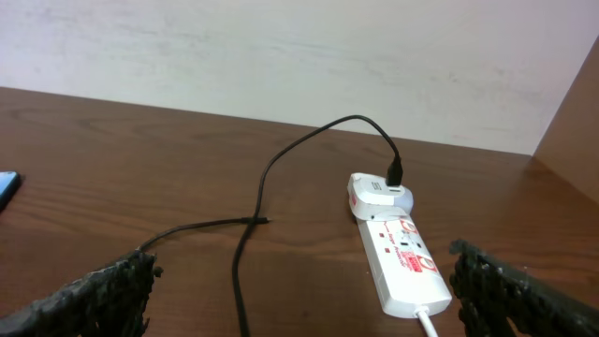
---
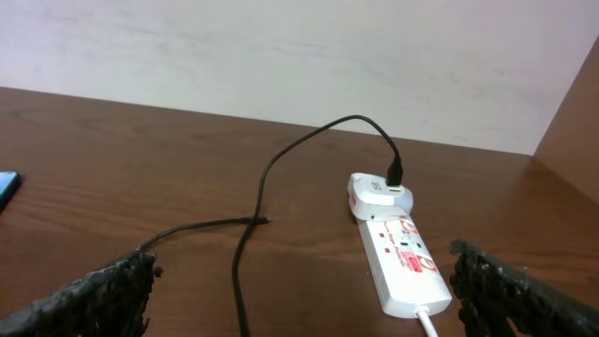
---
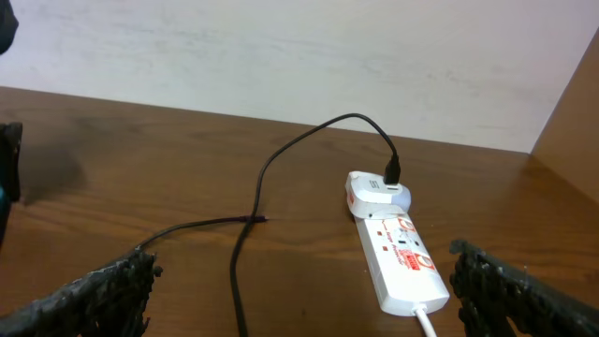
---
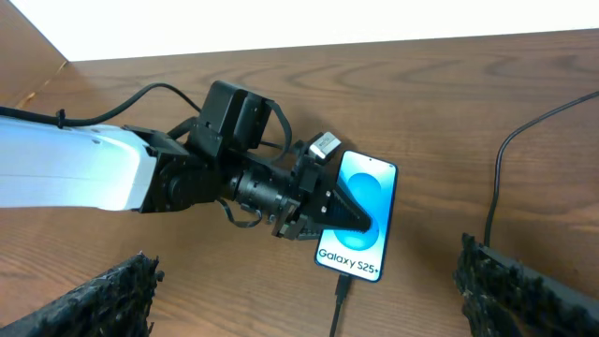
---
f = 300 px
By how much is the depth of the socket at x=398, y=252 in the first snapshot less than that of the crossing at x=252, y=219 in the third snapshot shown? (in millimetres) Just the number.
48
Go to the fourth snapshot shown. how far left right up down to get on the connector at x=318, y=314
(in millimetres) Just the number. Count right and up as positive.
+23, -208
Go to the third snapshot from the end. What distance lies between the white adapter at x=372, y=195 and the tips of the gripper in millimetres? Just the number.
247
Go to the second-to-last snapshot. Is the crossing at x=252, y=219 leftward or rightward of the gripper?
left
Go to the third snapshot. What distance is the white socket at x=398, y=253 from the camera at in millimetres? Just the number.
297
